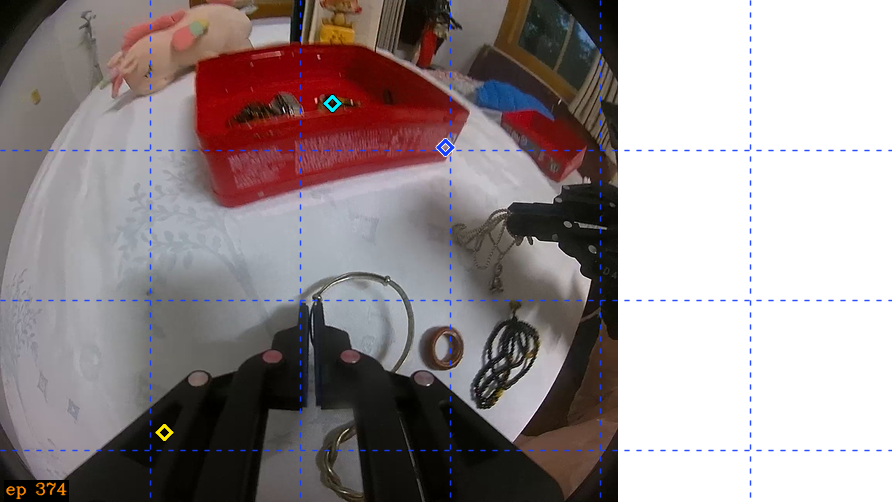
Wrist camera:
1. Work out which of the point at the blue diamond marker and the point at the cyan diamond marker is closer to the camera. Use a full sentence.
Looking at the point at the blue diamond marker and the point at the cyan diamond marker, the camera sits closer to the point at the blue diamond marker.
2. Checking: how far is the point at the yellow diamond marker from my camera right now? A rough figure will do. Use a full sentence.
Measured from the camera, the point at the yellow diamond marker is 4 centimetres away.
